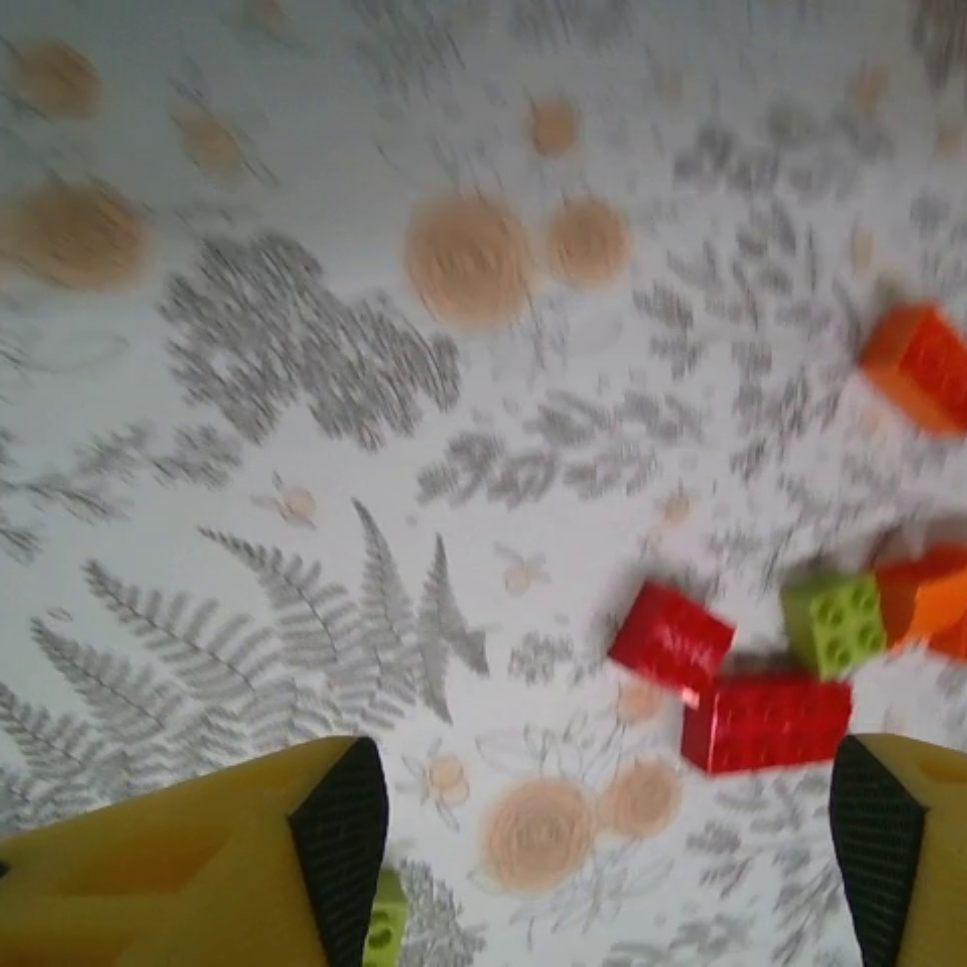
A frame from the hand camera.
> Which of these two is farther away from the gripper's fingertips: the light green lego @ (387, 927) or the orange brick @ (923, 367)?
the orange brick
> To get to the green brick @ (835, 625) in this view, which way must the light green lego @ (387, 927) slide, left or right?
right
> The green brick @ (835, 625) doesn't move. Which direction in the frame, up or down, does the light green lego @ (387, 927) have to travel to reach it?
up
